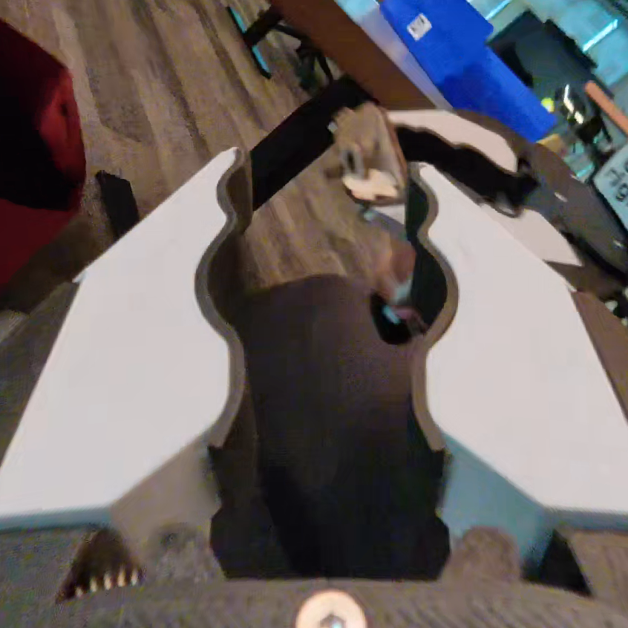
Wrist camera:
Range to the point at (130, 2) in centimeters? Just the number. 204.3
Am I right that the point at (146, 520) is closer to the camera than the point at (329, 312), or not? Yep.
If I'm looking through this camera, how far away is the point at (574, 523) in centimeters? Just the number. 6.6
